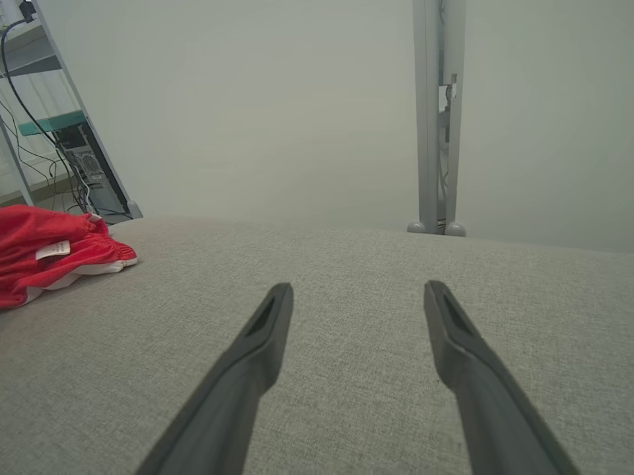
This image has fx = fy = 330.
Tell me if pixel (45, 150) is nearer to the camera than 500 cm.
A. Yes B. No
A
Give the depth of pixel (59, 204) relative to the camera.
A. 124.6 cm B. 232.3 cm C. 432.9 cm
B
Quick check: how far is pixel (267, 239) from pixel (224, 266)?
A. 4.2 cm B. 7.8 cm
B
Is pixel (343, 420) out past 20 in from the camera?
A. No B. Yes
A
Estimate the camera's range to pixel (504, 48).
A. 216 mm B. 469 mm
B
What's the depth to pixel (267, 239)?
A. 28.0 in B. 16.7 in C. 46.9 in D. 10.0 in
B
